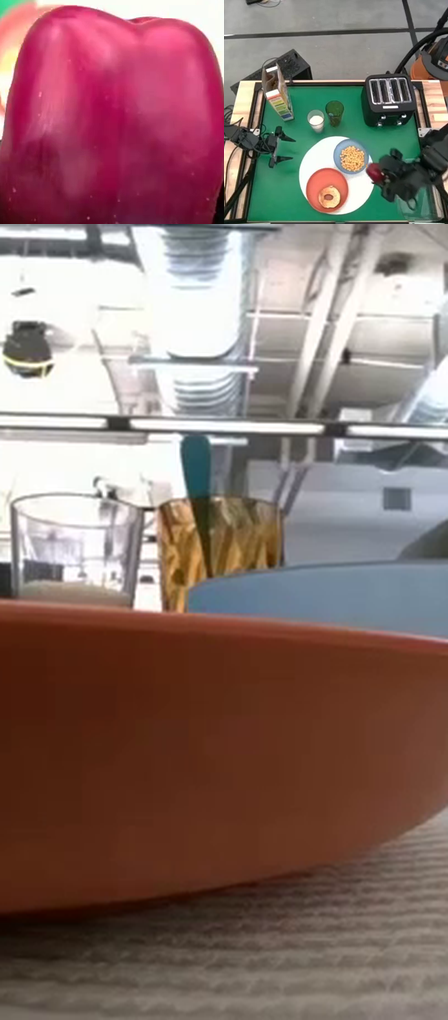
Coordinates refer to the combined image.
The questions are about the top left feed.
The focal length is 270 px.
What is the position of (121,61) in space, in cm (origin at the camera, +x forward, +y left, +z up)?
(6.1, -0.2, 1.2)

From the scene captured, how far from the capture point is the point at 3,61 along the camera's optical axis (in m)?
0.378

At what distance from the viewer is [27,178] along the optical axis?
62 mm

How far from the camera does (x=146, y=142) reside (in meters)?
0.063

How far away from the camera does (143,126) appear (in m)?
0.063

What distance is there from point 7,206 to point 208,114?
5.3cm

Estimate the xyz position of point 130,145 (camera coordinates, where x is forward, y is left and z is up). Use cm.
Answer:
(6.2, -0.4, -0.8)

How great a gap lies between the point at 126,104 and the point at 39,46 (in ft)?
0.081

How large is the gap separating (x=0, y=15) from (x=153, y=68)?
1.455 feet

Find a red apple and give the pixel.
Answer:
(113,130)

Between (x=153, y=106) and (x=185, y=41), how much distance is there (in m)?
0.018

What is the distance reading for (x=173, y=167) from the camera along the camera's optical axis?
65mm

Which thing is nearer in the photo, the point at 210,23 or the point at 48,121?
the point at 48,121

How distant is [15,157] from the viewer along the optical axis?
0.204 ft

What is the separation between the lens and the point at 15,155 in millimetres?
62

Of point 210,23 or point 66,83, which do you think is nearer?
point 66,83

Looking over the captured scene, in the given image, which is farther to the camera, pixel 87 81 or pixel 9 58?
pixel 9 58

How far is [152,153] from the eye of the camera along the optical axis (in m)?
0.064
